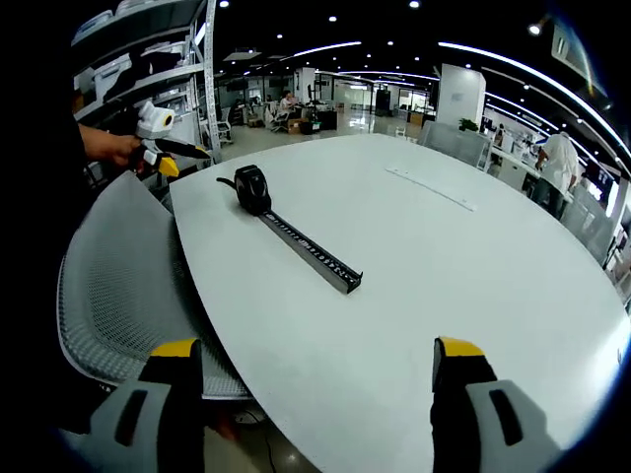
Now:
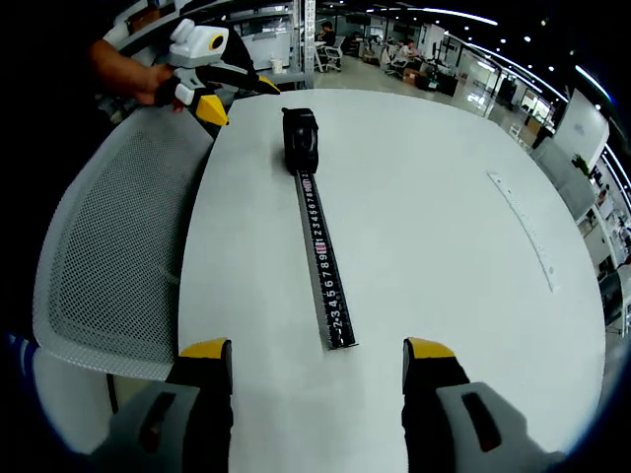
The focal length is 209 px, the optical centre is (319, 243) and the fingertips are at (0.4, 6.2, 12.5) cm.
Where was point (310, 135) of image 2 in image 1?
[262, 181]
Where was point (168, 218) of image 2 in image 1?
[163, 269]
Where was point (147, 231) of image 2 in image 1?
[151, 280]
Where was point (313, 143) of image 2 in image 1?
[265, 188]
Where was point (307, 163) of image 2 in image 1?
[265, 203]
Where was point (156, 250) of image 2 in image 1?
[167, 295]
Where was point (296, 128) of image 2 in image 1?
[251, 177]
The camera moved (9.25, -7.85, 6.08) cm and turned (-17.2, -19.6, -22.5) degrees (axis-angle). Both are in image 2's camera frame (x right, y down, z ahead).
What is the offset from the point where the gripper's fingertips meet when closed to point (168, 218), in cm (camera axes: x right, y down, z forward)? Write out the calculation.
In image 1: (163, 269)
Lens distortion: large, but it mostly cancels out here
Without the rotation = (163, 269) rotated by (17.2, 19.6, 22.5) degrees = (262, 166)
Parallax in x = 262 - 168 = 94 px
Pixels from centre = 262 - 319 = -57 px
Depth = (focal length * move right - pixels from centre * move ahead) / parallax = (209 * 9.25 - (-57) * 6.08) / 94 = (1933.25 - (-346.56)) / 94 = 2279.81 / 94 = 24.3 cm
Right of the camera: about -22.0 cm
Down from the camera: about -3.7 cm
From the fingertips = (right, down, depth) - fingertips = (-22.0, -3.7, 24.3) - (0.4, 6.2, 12.5) = (-22.4, -9.9, 11.8) cm
Would the fingertips close on that exact spot? no
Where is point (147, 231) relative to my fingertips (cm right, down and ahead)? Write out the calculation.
In image 1: (151, 280)
Lens distortion: too large to triangulate
Depth by eye: about 19.9 cm
Right of the camera: about -22.0 cm
Down from the camera: about -1.6 cm
From the fingertips = (right, down, depth) - fingertips = (-22.0, -1.6, 19.9) - (0.4, 6.2, 12.5) = (-22.4, -7.8, 7.4) cm
Would the fingertips close on that exact spot? no
